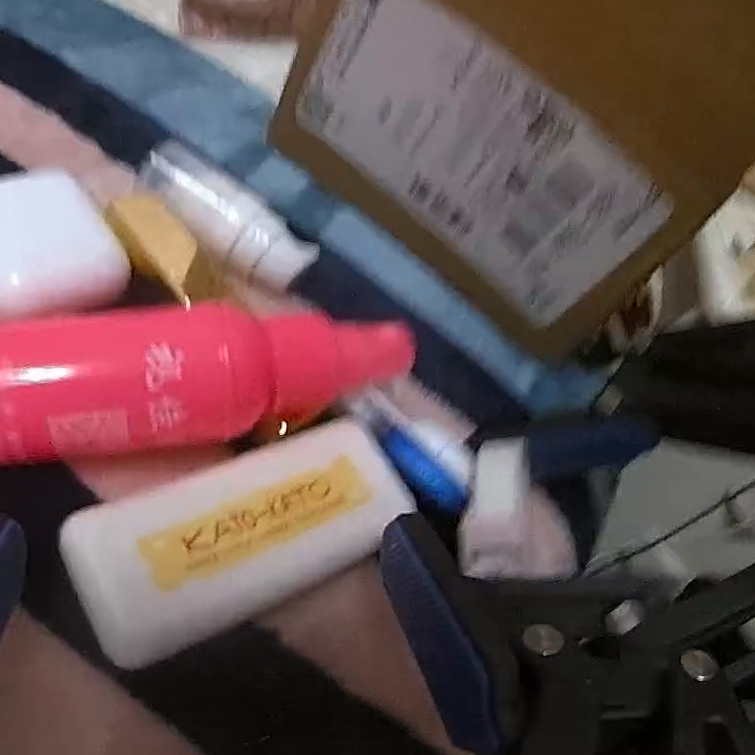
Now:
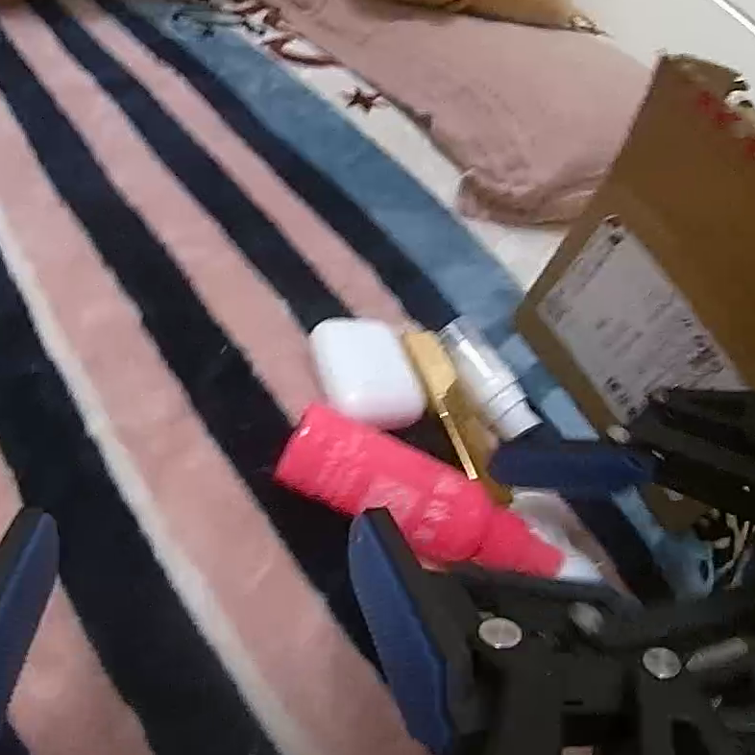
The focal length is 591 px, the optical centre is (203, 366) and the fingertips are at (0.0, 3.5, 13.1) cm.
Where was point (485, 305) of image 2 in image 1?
[224, 129]
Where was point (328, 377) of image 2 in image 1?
out of view
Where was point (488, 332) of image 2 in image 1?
[230, 161]
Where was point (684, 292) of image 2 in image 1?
[493, 36]
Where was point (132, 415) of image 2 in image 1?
out of view
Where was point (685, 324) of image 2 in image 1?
[504, 79]
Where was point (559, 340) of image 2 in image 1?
[333, 148]
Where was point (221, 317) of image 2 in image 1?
out of view
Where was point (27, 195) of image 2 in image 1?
out of view
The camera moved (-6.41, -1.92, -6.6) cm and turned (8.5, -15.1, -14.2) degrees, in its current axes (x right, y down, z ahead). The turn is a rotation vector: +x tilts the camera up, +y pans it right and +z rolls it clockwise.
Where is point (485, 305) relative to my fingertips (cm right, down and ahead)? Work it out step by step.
Same point in image 1: (224, 129)
Lens distortion: too large to triangulate
Estimated depth: about 30.1 cm
Right of the camera: about 15.7 cm
Down from the camera: about -3.4 cm
From the fingertips = (right, down, depth) - fingertips = (15.7, -3.4, 30.1) - (0.0, 3.5, 13.1) = (15.7, -6.9, 17.0) cm
Is that point where the fingertips would close? no
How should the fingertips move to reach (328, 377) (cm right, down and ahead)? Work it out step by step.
Same point in image 1: out of view, so can't triangulate
Estimated depth: about 23.4 cm
Right of the camera = (x - centre x) * depth / focal length = (328 - 203) * 23.4 / 591 = 4.9 cm
Down from the camera = (y - centre y) * depth / focal length = (377 - 366) * 23.4 / 591 = 0.4 cm
From the fingertips = (right, down, depth) - fingertips = (4.9, 0.4, 23.4) - (0.0, 3.5, 13.1) = (4.9, -3.1, 10.3) cm
Is that point where the fingertips would close? no
